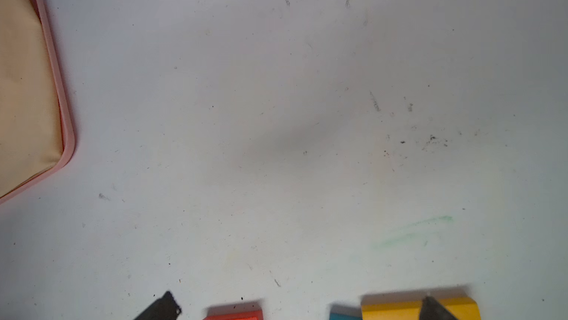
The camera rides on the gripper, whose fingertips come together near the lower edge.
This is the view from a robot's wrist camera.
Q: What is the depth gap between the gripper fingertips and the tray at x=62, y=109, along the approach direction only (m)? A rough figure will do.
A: 0.25 metres
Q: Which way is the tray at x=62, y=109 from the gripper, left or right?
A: Left
